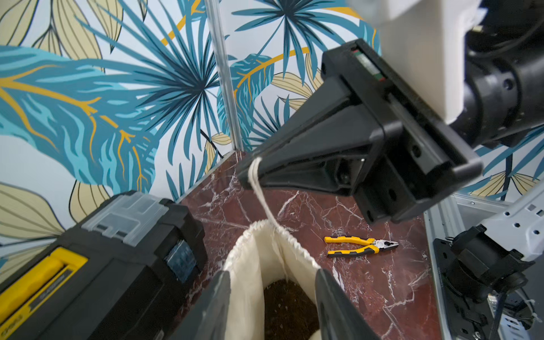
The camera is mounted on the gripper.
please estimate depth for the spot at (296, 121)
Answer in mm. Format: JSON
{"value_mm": 112}
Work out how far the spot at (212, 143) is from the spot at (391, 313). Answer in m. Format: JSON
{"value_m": 0.730}
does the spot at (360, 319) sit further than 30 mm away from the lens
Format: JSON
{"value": true}
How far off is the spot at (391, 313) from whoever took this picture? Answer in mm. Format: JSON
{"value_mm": 376}
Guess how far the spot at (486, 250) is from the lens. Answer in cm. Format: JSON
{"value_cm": 31.5}
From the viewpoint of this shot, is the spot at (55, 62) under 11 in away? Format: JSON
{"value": false}
